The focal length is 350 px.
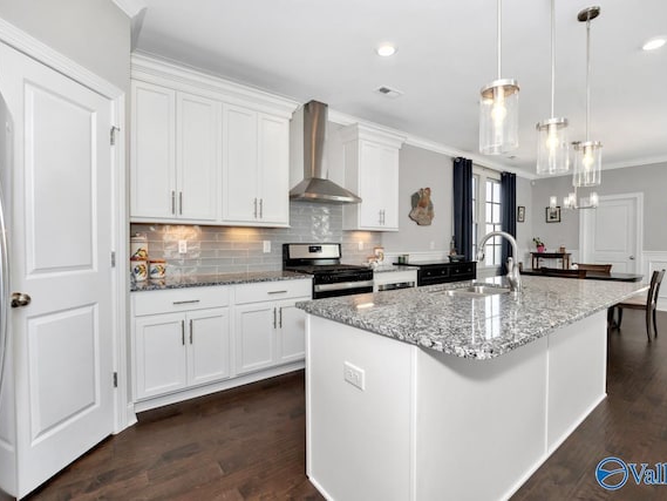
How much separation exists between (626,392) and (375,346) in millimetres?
2693

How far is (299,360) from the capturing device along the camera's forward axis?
10.8 feet

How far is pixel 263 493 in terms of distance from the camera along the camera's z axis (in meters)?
1.69

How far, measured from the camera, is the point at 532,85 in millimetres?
3317

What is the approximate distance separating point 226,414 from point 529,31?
346cm

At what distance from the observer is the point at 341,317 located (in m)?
1.45

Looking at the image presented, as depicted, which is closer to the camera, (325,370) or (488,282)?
(325,370)

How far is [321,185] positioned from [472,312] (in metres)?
2.40

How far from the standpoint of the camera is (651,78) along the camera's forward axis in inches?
123

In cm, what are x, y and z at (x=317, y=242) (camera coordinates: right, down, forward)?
(-19, -9, 403)

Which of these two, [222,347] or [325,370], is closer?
[325,370]

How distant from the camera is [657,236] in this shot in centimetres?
607

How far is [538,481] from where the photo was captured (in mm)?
1713

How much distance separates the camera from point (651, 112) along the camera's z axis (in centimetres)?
396

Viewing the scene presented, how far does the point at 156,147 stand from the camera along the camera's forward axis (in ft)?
8.86

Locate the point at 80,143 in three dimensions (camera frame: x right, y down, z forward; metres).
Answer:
(-1.41, -0.59, 1.98)

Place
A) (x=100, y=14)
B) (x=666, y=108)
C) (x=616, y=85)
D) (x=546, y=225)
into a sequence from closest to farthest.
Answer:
(x=100, y=14) < (x=616, y=85) < (x=666, y=108) < (x=546, y=225)

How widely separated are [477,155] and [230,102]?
451 centimetres

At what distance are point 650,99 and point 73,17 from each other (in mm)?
5048

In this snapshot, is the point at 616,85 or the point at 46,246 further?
the point at 616,85

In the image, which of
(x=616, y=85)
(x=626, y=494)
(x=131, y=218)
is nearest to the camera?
(x=626, y=494)

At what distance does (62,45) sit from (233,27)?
1.06 metres

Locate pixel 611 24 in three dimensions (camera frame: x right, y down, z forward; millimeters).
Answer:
(1904, -1548, 2340)
